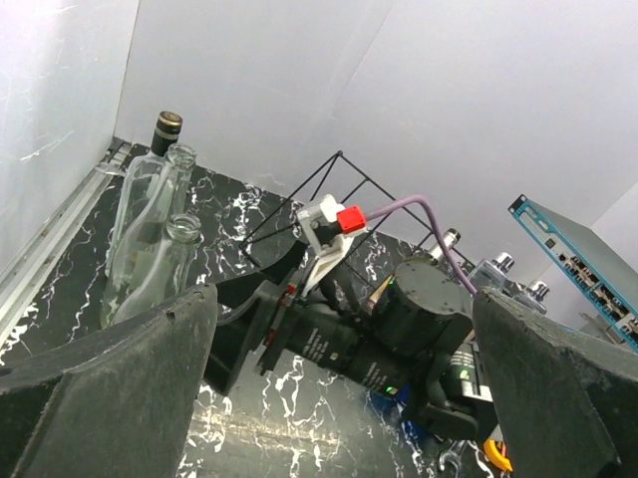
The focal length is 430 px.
how much do we shift the wrist sideways to center the fingers on the bottle located at x=157, y=264
Reply in plain English. 171 millimetres left.
fingertips to the bottle located at x=157, y=264, forward component along the gripper's pointing direction only? Reply in plain English. Approx. 150 millimetres.
